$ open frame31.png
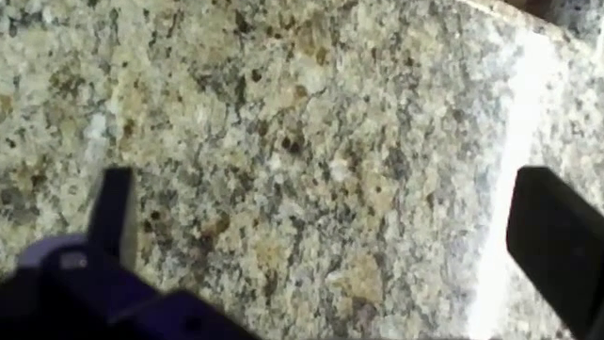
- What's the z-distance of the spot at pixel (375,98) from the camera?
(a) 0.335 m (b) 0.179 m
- a
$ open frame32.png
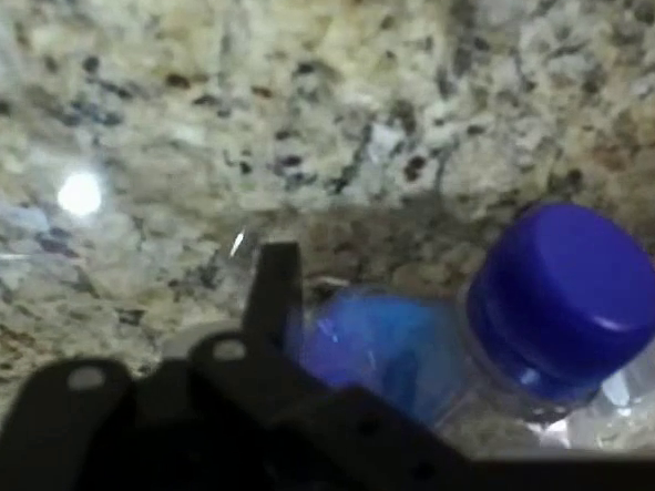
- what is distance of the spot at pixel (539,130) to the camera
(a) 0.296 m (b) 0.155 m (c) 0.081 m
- b
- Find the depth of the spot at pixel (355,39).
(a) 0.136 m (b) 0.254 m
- a
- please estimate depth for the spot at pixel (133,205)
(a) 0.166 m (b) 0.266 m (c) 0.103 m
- a
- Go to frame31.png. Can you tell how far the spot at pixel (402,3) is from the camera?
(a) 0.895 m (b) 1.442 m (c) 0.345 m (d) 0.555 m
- c
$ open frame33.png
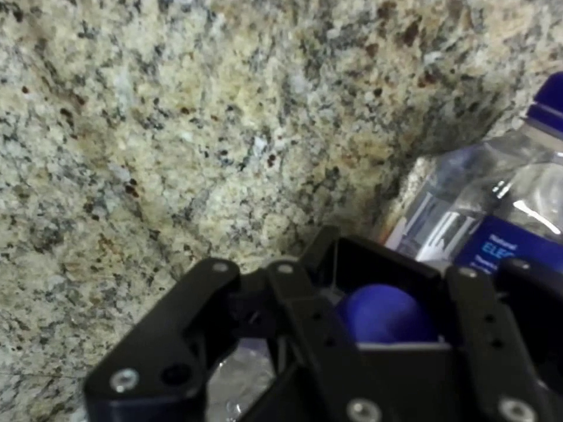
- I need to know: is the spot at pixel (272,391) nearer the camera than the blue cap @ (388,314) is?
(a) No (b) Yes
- b
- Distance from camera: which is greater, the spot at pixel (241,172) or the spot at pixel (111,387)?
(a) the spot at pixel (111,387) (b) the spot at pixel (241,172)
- b
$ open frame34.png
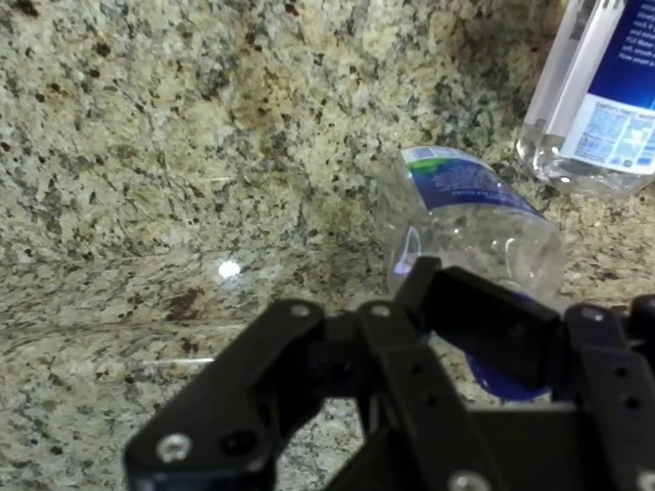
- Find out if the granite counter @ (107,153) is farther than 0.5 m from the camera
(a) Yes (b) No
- b
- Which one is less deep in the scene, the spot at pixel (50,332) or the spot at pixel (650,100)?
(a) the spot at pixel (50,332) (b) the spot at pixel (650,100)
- b
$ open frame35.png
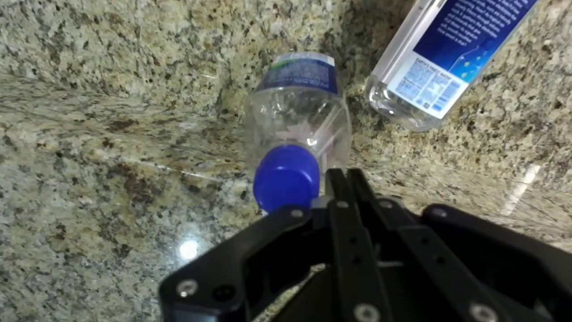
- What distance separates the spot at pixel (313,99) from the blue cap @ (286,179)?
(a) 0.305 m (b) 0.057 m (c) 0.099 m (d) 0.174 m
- b
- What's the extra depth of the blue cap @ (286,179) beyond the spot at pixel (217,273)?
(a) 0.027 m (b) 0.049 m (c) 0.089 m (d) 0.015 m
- b
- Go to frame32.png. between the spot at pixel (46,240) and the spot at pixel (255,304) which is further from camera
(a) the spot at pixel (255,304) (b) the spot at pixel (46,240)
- b
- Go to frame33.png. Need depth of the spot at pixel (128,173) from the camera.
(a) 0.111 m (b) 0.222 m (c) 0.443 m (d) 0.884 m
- b
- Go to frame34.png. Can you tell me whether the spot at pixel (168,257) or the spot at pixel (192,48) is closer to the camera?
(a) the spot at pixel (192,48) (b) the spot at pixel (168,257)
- a
